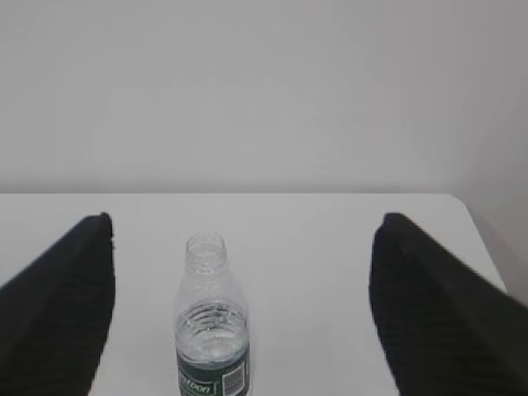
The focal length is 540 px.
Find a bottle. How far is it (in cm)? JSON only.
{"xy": [210, 328], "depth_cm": 41.6}
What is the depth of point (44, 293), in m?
0.085
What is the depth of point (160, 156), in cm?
71.5
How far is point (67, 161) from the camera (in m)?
0.730
